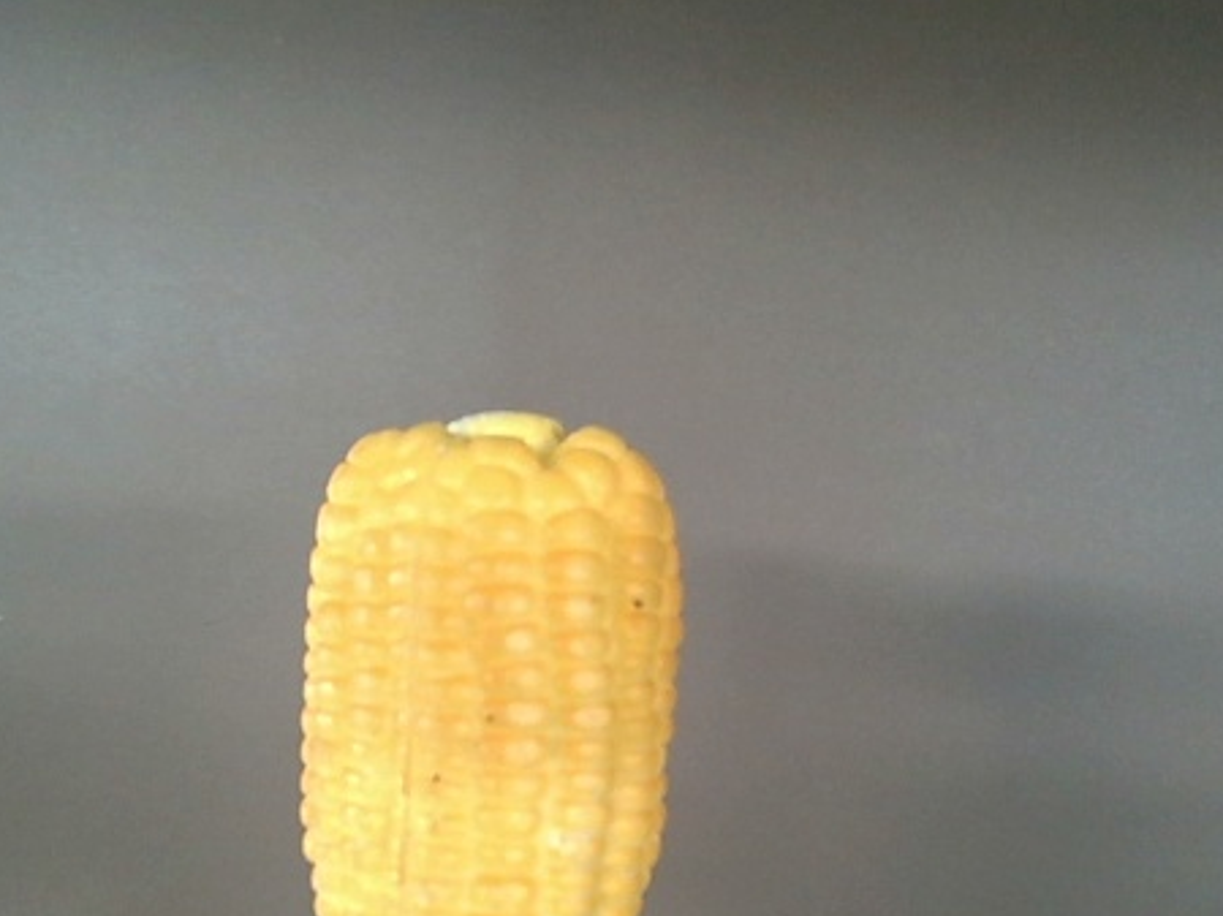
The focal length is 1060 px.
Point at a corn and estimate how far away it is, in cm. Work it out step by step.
Pixel: (498, 574)
Endpoints: (307, 826), (660, 836)
Apparent size = √((660 - 307)² + (836 - 826)²) = 353 px
Physical size ≈ 4.4 cm
Depth = focal length × physical size / apparent size = 1060 × 4.4 / 353 = 13.2 cm
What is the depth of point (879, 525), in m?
0.380
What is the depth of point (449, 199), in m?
0.368
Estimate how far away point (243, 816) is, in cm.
40.5
